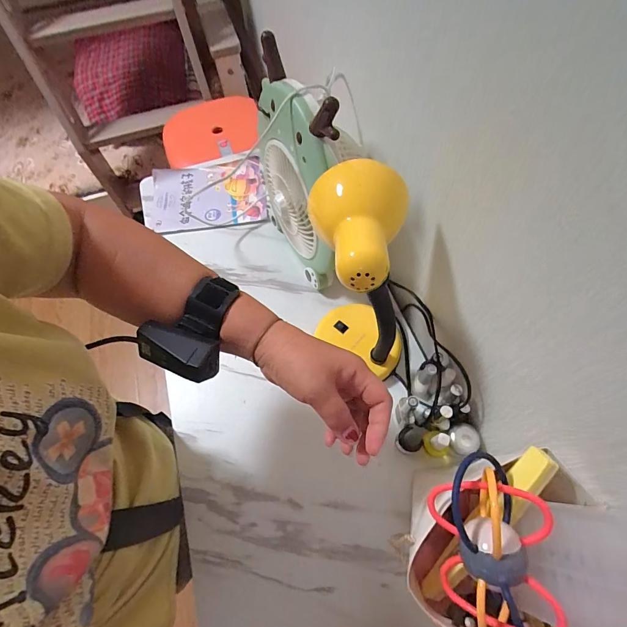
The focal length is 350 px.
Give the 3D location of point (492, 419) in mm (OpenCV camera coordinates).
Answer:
(215, 128, 421)

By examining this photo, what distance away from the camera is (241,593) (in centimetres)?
42.9

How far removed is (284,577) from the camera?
435 mm

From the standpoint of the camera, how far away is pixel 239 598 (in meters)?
0.426

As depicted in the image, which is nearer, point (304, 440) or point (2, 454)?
point (2, 454)

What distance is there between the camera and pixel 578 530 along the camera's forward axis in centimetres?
27.0

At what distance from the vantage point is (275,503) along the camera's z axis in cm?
47.4

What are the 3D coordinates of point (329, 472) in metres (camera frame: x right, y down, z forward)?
(0.022, 0.223, 0.490)

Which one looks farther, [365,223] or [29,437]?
[365,223]

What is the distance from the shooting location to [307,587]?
428 mm

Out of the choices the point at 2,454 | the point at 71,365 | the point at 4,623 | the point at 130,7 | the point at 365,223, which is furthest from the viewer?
the point at 130,7

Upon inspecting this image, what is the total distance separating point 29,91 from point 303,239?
5.622ft

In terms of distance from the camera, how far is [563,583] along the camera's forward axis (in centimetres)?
26.7

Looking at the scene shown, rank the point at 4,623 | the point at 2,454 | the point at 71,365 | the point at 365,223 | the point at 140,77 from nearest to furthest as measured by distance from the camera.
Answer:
the point at 4,623 < the point at 2,454 < the point at 71,365 < the point at 365,223 < the point at 140,77

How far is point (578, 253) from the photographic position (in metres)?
0.328

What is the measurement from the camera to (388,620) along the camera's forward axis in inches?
16.02

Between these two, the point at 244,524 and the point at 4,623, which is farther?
the point at 244,524

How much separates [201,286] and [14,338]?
0.435 ft

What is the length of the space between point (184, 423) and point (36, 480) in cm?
32.0

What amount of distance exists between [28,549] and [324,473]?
34.9cm

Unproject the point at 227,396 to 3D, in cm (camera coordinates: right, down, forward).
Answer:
(-13.4, 12.9, 54.4)

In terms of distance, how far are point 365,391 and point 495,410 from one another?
21.2 centimetres

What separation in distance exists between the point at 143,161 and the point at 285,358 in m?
1.381
